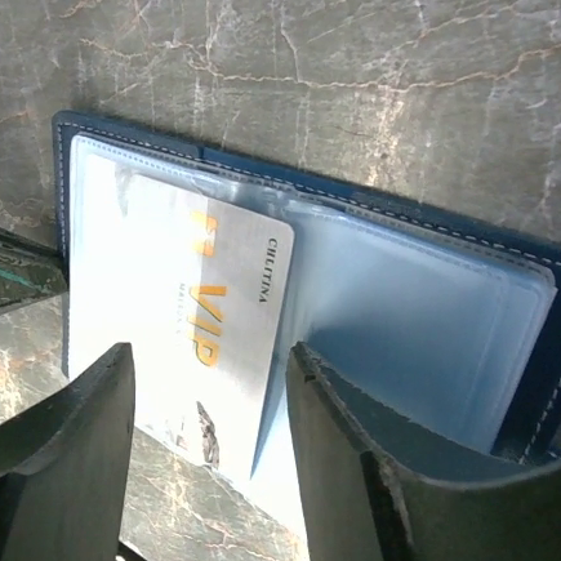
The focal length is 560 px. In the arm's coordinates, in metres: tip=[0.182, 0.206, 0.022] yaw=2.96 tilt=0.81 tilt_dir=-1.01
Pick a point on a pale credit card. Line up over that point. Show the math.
Pale credit card: at (181, 257)
Going straight down, the gripper lands at: (234, 340)
Error right in the picture ≈ -0.018 m
Error up in the picture ≈ 0.021 m
Picture right, in the arm's axes = (cos(yaw), sin(yaw)) = (cos(2.96), sin(2.96)) = (-0.984, 0.181)
Picture up, in the arm's axes = (-sin(yaw), cos(yaw)) = (-0.181, -0.984)
Move = error right × picture right + error up × picture up = -0.018 × (-0.984, 0.181) + 0.021 × (-0.181, -0.984) = (0.014, -0.024) m
Target = tip + move = (0.182, 0.206) + (0.014, -0.024) = (0.196, 0.182) m
Distance to move = √(0.014² + (-0.024)²) = 0.028 m
Lined up to begin with (within 0.02 m)? 0.028 ≥ 0.02, so no
